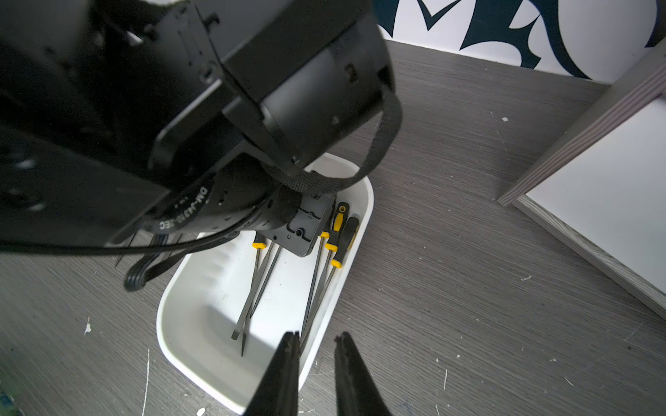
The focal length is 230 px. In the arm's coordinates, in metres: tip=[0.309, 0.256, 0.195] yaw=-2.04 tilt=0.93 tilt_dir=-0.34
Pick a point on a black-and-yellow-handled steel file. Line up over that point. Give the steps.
Black-and-yellow-handled steel file: at (343, 207)
Going straight down, the gripper lands at: (348, 336)
Gap right in the image ≈ 0.001 m
Gap up in the image ≈ 0.136 m
Image right, in the arm's axes = (cos(yaw), sin(yaw)) = (cos(-2.04), sin(-2.04)) = (-0.452, -0.892)
Image up, in the arm's axes = (-sin(yaw), cos(yaw)) = (0.892, -0.452)
Move = gap right × image right + gap up × image up = 0.001 × (-0.452, -0.892) + 0.136 × (0.892, -0.452) = (0.121, -0.062) m
Target = tip + move = (0.309, 0.256) + (0.121, -0.062) = (0.430, 0.194) m
Length of the move = √(0.121² + (-0.062)²) = 0.136 m
Already lined up (within 0.02 m)? 0.136 ≥ 0.02, so no
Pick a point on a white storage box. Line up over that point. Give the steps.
White storage box: at (204, 296)
Going straight down, the gripper lands at: (348, 336)
Gap right in the image ≈ -0.167 m
Gap up in the image ≈ 0.038 m
Image right, in the arm's axes = (cos(yaw), sin(yaw)) = (cos(-2.04), sin(-2.04)) = (-0.452, -0.892)
Image up, in the arm's axes = (-sin(yaw), cos(yaw)) = (0.892, -0.452)
Move = gap right × image right + gap up × image up = -0.167 × (-0.452, -0.892) + 0.038 × (0.892, -0.452) = (0.109, 0.132) m
Target = tip + move = (0.309, 0.256) + (0.109, 0.132) = (0.418, 0.388) m
Length of the move = √(0.109² + 0.132²) = 0.171 m
Already lined up (within 0.02 m)? 0.171 ≥ 0.02, so no
